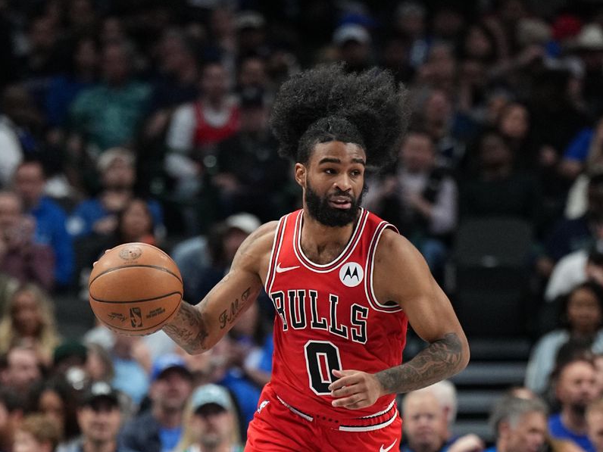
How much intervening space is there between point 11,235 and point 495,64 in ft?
23.7

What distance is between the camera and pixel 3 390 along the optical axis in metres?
15.1

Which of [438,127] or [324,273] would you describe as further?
[438,127]

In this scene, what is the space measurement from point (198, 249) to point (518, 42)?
6.87 meters

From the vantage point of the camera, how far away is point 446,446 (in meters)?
14.6

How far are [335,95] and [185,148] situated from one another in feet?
37.6

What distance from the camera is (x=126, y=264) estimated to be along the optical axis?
967 centimetres

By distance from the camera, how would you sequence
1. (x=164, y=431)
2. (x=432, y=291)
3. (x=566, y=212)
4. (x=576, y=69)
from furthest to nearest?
(x=576, y=69) → (x=566, y=212) → (x=164, y=431) → (x=432, y=291)

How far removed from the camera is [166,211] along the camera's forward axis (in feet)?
69.6

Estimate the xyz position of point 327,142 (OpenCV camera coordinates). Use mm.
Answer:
(108, -345, 9570)

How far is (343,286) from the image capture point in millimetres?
9586

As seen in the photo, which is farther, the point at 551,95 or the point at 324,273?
the point at 551,95

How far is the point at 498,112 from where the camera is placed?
21.4m

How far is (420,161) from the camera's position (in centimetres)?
1986

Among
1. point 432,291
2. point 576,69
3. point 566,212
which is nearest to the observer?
point 432,291

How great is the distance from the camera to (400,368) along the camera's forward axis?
9117mm

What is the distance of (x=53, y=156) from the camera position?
21.2m

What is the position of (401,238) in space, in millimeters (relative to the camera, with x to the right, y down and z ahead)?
(423, 54, 9742)

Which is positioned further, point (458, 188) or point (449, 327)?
point (458, 188)

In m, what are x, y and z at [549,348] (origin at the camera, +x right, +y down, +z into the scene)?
(1.77, 0.88, 16.47)

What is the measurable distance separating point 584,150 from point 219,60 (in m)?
4.58

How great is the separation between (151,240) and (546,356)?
3.34 metres

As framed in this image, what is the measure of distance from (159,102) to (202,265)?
471 centimetres
